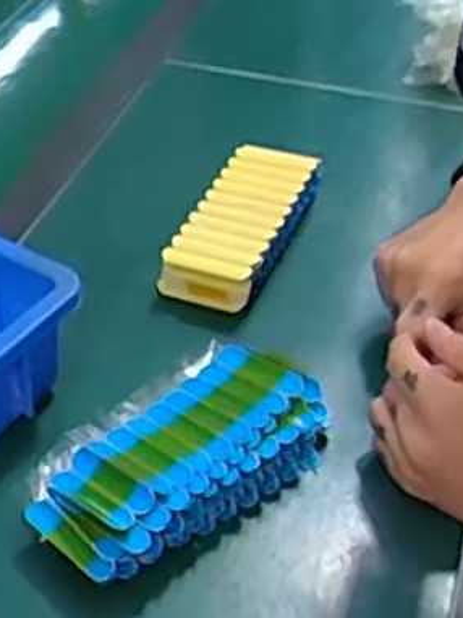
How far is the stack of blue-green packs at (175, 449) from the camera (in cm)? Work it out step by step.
Edges: (43, 541), (310, 376)
Real size ≈ 17.6 cm
Apparent size = sqrt((310 - 43)^2 + (541 - 376)^2) = 314 px
Focal length ≈ 1020 px
Distance from the camera = focal length * real size / apparent size = 1020 * 17.6 / 314 = 57.2 cm
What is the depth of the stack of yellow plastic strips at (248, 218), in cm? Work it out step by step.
Edges: (286, 151), (191, 304)
Real size ≈ 13.1 cm
Apparent size = sqrt((286 - 191)^2 + (304 - 151)^2) = 180 px
Distance from the camera = focal length * real size / apparent size = 1020 * 13.1 / 180 = 74.2 cm
